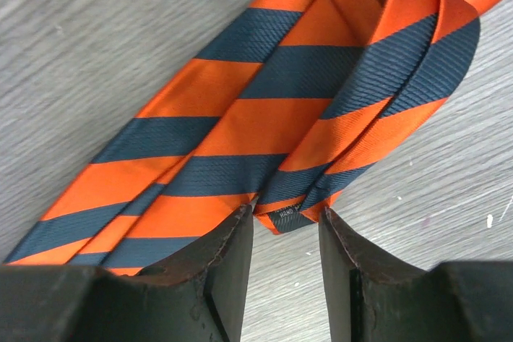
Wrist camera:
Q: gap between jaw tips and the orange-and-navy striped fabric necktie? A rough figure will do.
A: Approx. 66 mm.
